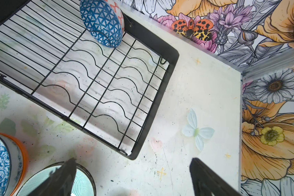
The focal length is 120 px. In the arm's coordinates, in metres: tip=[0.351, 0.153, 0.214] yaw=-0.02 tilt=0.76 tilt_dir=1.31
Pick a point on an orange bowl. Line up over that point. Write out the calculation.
Orange bowl: at (22, 150)
Spot straight below the gripper: (113, 143)
Gap right in the image ≈ -0.158 m
Gap up in the image ≈ -0.003 m
Image right, in the arm's axes = (cos(yaw), sin(yaw)) = (cos(-0.02), sin(-0.02)) = (1.000, -0.020)
Image up, in the arm's axes = (-sin(yaw), cos(yaw)) = (0.020, 1.000)
Move = gap right × image right + gap up × image up = -0.158 × (1.000, -0.020) + (-0.003) × (0.020, 1.000) = (-0.158, 0.000) m
New position = tip + move = (0.351, 0.153) + (-0.158, 0.000) = (0.193, 0.153) m
Distance to move = √((-0.158)² + 0.000²) = 0.158 m
Lined up to begin with (within 0.02 m)? 0.158 ≥ 0.02, so no
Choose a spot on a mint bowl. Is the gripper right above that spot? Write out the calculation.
Mint bowl: at (84, 184)
Spot straight below the gripper: (113, 143)
Gap right in the image ≈ -0.051 m
Gap up in the image ≈ -0.054 m
Image right, in the arm's axes = (cos(yaw), sin(yaw)) = (cos(-0.02), sin(-0.02)) = (1.000, -0.020)
Image up, in the arm's axes = (-sin(yaw), cos(yaw)) = (0.020, 1.000)
Move = gap right × image right + gap up × image up = -0.051 × (1.000, -0.020) + (-0.054) × (0.020, 1.000) = (-0.052, -0.053) m
New position = tip + move = (0.351, 0.153) + (-0.052, -0.053) = (0.299, 0.100) m
Distance to move = √((-0.052)² + (-0.053)²) = 0.074 m
Lined up (within 0.02 m)? 0.074 ≥ 0.02, so no
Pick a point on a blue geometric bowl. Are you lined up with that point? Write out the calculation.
Blue geometric bowl: at (101, 21)
Spot straight below the gripper: (113, 143)
Gap right in the image ≈ -0.044 m
Gap up in the image ≈ 0.269 m
Image right, in the arm's axes = (cos(yaw), sin(yaw)) = (cos(-0.02), sin(-0.02)) = (1.000, -0.020)
Image up, in the arm's axes = (-sin(yaw), cos(yaw)) = (0.020, 1.000)
Move = gap right × image right + gap up × image up = -0.044 × (1.000, -0.020) + 0.269 × (0.020, 1.000) = (-0.039, 0.270) m
New position = tip + move = (0.351, 0.153) + (-0.039, 0.270) = (0.312, 0.423) m
Distance to move = √((-0.039)² + 0.270²) = 0.273 m
Lined up (within 0.02 m)? 0.273 ≥ 0.02, so no
